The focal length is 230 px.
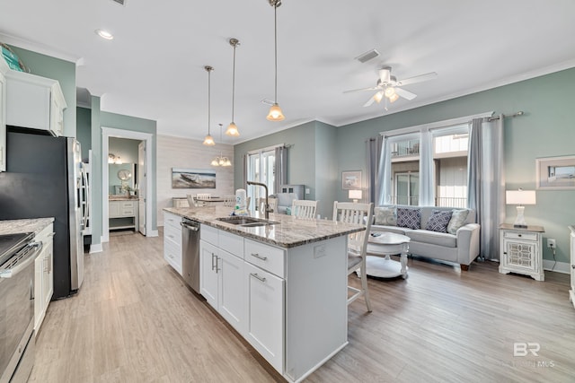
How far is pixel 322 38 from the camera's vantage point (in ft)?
8.95

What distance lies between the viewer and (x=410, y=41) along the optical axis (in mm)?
2779

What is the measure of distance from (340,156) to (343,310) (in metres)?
5.03

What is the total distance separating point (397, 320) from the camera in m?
2.14

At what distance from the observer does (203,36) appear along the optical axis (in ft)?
8.82

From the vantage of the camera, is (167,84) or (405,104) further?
(405,104)

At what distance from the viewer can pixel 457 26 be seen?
252cm

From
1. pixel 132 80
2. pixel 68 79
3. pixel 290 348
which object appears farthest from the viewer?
pixel 132 80

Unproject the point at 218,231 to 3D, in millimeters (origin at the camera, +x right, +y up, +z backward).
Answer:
(-615, -362, -2080)

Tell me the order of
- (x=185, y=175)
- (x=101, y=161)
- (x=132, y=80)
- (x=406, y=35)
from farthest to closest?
(x=185, y=175), (x=101, y=161), (x=132, y=80), (x=406, y=35)

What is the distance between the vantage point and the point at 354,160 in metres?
6.01

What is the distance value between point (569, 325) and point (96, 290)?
15.8 ft

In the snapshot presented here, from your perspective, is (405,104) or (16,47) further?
(405,104)

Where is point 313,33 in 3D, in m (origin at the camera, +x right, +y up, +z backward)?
(0.29, 1.80, -2.64)

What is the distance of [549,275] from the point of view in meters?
3.22

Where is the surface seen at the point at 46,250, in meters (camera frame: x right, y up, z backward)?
(-2.22, -0.55, -2.14)

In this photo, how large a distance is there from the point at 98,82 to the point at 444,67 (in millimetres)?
5514

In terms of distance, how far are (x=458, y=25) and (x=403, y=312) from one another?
3.08 meters

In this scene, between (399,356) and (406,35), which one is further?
(406,35)

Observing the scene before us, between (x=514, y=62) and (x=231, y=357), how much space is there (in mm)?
4953

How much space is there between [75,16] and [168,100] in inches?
89.7

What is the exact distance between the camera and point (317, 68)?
343 centimetres

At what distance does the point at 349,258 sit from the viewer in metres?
2.21
